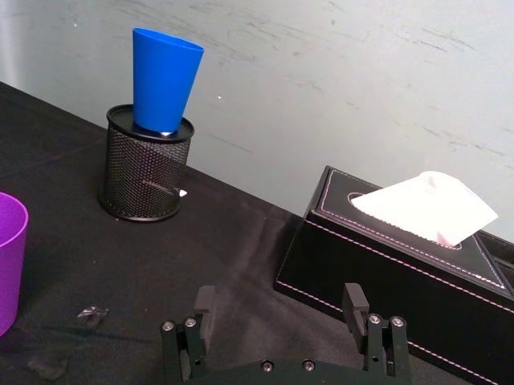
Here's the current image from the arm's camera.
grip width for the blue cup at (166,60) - 5.1cm
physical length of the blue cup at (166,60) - 9.4cm
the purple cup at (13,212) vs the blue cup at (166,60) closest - the purple cup
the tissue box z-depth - 25.1cm
